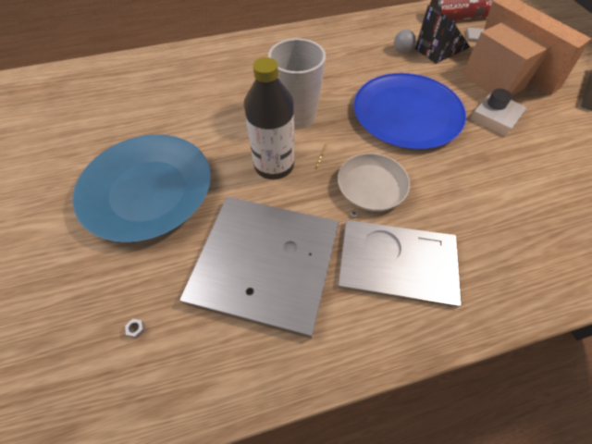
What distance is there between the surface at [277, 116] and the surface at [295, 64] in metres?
0.19
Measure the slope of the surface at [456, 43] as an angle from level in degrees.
90
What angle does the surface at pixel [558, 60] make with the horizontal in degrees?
74
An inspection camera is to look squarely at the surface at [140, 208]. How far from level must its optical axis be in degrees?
90
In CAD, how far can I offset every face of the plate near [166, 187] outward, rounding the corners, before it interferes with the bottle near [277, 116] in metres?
0.07
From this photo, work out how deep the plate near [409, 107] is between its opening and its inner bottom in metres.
0.01
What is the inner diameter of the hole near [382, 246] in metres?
0.05
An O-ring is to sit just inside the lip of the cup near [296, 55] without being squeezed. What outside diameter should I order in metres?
0.08
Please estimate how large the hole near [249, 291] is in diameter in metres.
0.01
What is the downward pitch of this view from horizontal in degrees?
58
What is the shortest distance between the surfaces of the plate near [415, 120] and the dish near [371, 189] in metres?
0.03
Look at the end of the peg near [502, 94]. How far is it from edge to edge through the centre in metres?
0.03
